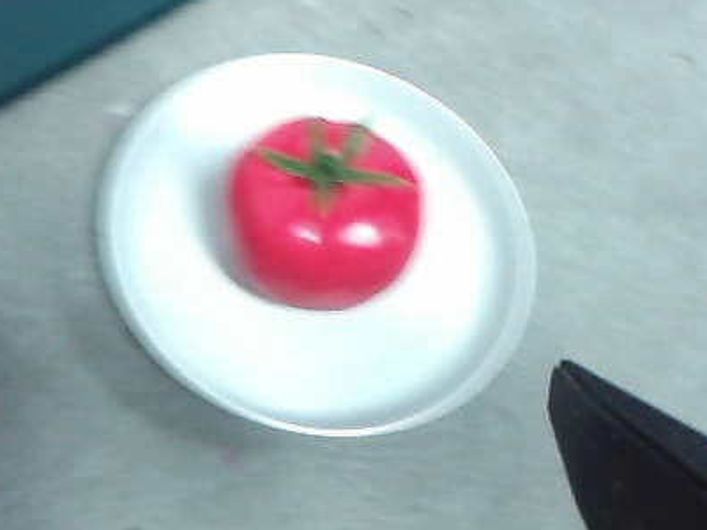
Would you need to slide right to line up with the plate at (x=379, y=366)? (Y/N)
Y.

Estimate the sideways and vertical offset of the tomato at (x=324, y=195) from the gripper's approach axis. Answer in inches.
right 0.9 / down 1.3

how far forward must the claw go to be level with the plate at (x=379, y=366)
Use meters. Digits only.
0.181

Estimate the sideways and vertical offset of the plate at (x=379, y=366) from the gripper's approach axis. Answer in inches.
right 1.9 / down 4.4

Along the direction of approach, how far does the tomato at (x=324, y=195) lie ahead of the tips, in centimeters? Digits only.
17.5

